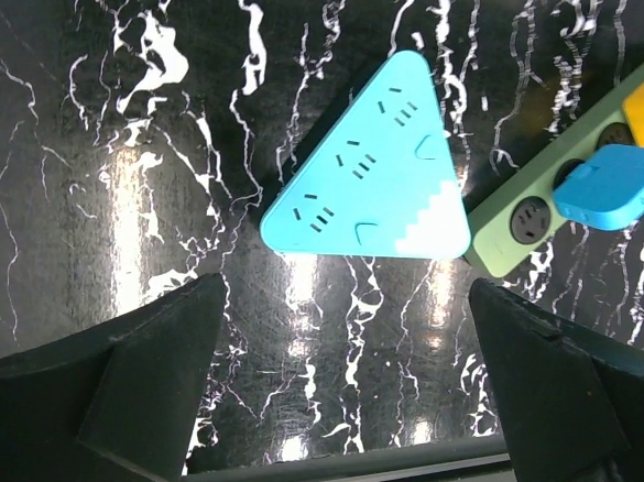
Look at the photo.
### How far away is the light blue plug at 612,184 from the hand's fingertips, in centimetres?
approx. 22.3 cm

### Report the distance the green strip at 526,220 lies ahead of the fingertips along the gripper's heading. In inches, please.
approx. 5.1 in

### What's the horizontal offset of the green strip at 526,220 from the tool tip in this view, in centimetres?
12.9 cm right

